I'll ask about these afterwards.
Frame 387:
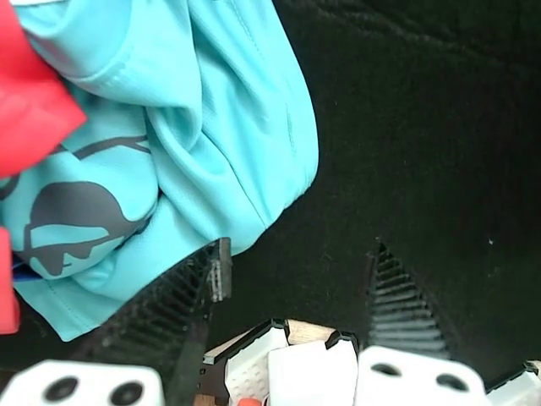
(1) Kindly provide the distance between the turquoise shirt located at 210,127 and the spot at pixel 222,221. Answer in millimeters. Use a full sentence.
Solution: Going straight from the turquoise shirt located at 210,127 to the spot at pixel 222,221 covers 52 mm.
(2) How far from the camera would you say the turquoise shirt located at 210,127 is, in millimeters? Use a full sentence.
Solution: The distance from the camera to the turquoise shirt located at 210,127 is 201 mm.
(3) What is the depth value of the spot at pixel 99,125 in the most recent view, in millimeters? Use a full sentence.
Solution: The picture puts the spot at pixel 99,125 in the most recent view at a depth of 174 mm.
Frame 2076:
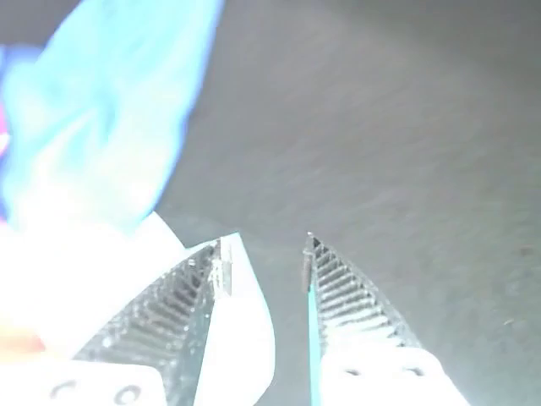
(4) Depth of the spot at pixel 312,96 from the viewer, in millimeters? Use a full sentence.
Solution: The picture puts the spot at pixel 312,96 at a depth of 217 mm.
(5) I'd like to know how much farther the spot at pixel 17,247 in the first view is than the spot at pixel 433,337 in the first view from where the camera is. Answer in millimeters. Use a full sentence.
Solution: The spot at pixel 17,247 in the first view sits deeper in the scene than the spot at pixel 433,337 in the first view, by 82 mm.
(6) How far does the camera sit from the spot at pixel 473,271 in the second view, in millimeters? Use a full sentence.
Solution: The depth at the spot at pixel 473,271 in the second view is 232 mm.
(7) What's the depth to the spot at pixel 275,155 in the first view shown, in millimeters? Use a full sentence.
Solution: Measured from the camera, the spot at pixel 275,155 in the first view shown is 219 mm away.
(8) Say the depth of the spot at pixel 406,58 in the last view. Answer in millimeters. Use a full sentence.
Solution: The spot at pixel 406,58 in the last view has a depth from the camera of 216 mm.
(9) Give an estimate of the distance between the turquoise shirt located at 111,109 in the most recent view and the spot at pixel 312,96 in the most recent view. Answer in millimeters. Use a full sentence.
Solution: The vector from the turquoise shirt located at 111,109 in the most recent view to the spot at pixel 312,96 in the most recent view has a length of 114 mm.
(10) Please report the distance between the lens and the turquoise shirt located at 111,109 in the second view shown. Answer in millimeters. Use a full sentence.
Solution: In camera coordinates, the turquoise shirt located at 111,109 in the second view shown has a depth of 220 mm.
